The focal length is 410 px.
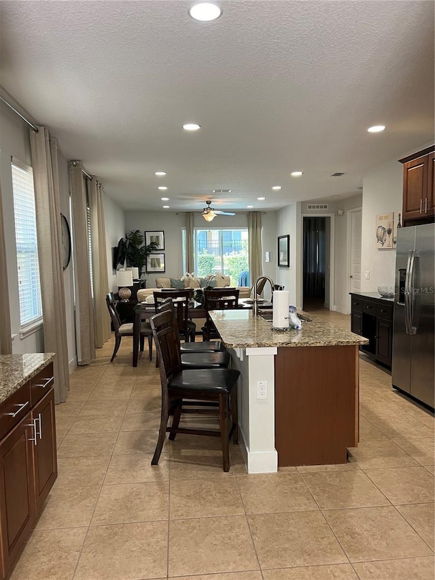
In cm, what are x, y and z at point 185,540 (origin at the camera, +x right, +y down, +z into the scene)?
(-16, 125, 207)

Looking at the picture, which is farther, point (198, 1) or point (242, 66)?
point (242, 66)

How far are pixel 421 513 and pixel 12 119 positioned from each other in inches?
159

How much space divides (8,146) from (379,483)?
145 inches

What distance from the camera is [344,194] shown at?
28.8ft

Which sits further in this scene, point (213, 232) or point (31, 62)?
point (213, 232)

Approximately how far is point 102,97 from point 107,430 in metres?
2.66

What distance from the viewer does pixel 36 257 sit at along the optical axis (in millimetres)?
4059

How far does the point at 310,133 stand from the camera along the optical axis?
4172 millimetres

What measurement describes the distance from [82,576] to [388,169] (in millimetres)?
5487

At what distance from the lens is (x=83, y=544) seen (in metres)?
2.06

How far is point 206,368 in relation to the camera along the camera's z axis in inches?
127

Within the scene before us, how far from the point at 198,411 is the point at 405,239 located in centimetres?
249

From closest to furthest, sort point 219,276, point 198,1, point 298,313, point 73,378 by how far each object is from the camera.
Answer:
point 198,1 < point 298,313 < point 73,378 < point 219,276

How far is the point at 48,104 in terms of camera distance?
3295 mm

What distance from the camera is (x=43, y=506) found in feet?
7.79

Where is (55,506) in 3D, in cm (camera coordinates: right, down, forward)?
(-94, 125, 239)

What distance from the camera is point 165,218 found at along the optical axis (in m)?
11.5

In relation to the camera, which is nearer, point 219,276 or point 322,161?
point 322,161

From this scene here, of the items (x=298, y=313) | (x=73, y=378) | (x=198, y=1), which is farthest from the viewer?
(x=73, y=378)

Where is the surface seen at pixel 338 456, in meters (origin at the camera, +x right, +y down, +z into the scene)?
(0.82, 1.13, 2.79)

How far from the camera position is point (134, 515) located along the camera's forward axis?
229 centimetres

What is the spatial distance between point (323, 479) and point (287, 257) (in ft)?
27.1
